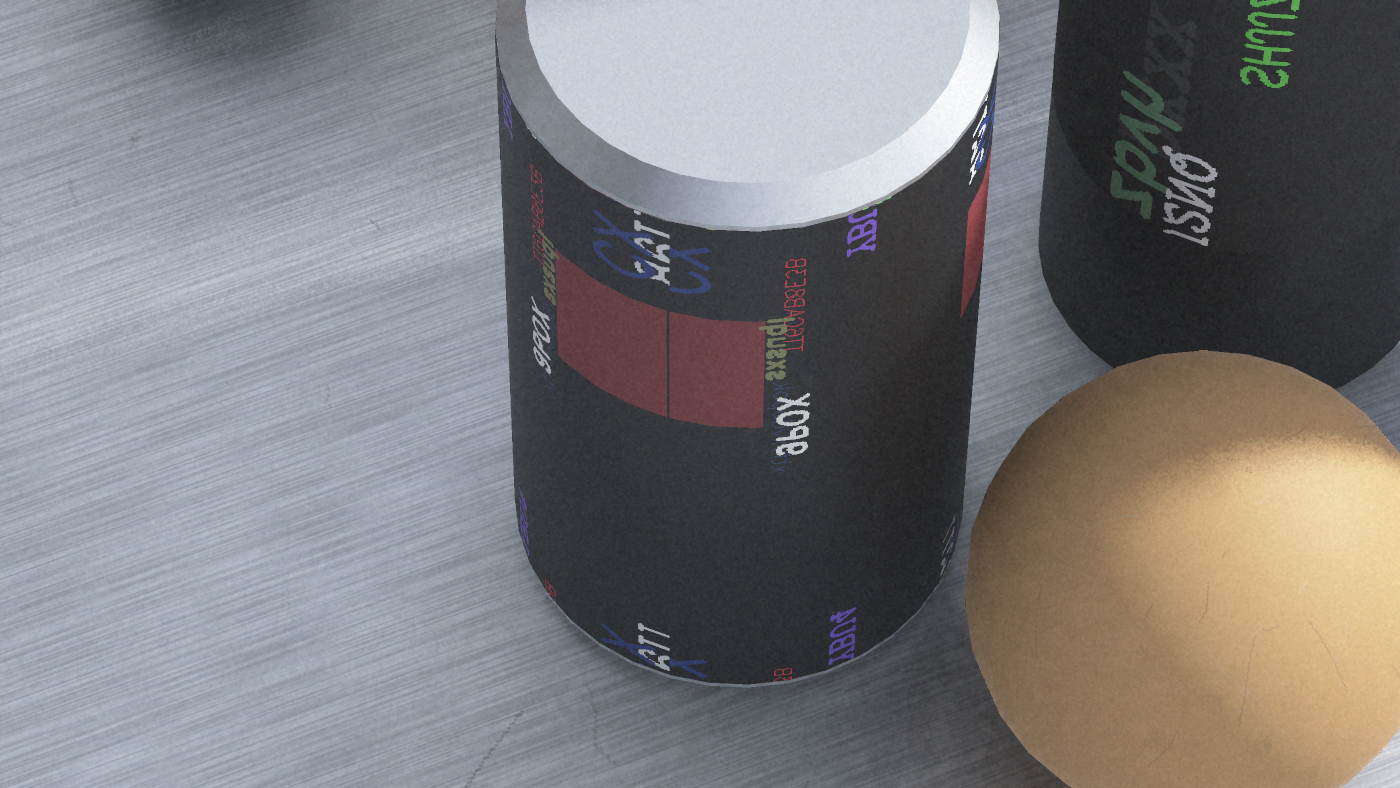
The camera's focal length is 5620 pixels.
Q1. Please compute the straight-line distance between point column 620, row 770 and the can at column 742, row 316.
A1. 100 millimetres.

Q2. Along the viewing direction, how far away is the can at column 742, row 316?
A2. 734 millimetres.

Q3. Give me the direct distance from point column 759, row 721 to the ball at column 1193, row 580.
A3. 86 millimetres.

